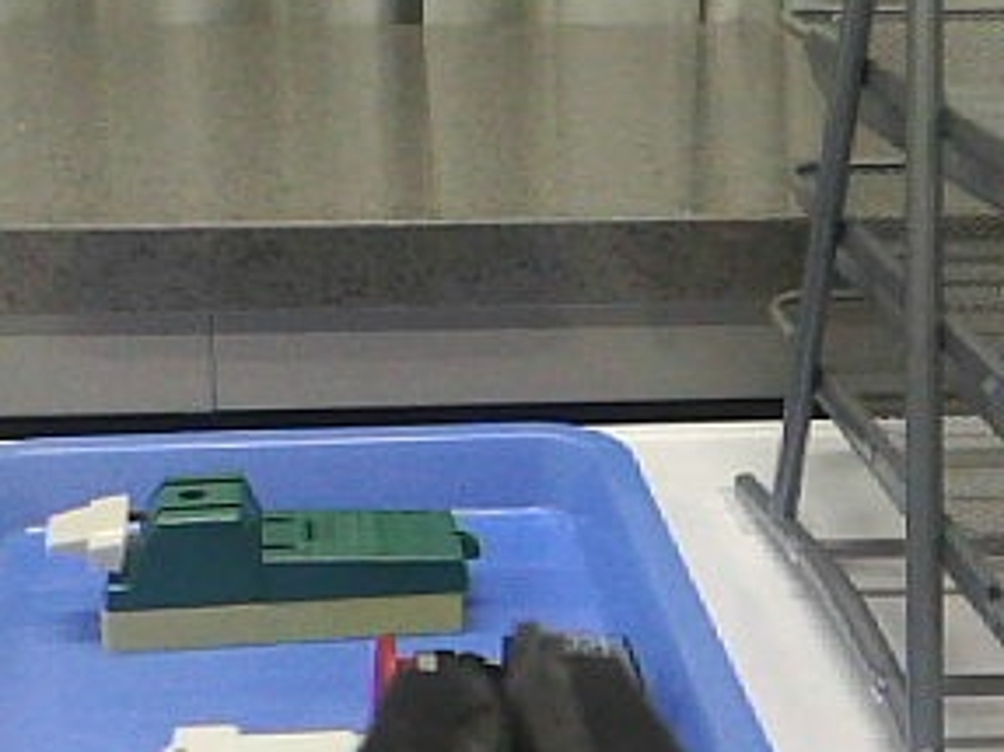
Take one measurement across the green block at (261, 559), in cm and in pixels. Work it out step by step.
Physical size ~ 12.3 cm
Opposite edges: (114, 567), (477, 549)
Size in the image = sqrt((477 - 114)**2 + (567 - 549)**2) = 363 px
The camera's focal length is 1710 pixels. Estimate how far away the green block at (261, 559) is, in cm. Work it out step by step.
Depth = focal length * physical size / size in the image = 1710 * 12.3 / 363 = 57.9 cm
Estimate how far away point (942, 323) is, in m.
0.472
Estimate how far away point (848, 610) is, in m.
0.570
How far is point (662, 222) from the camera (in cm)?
75.2
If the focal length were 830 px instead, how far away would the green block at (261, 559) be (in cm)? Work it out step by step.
Depth = focal length * physical size / size in the image = 830 * 12.3 / 363 = 28.1 cm
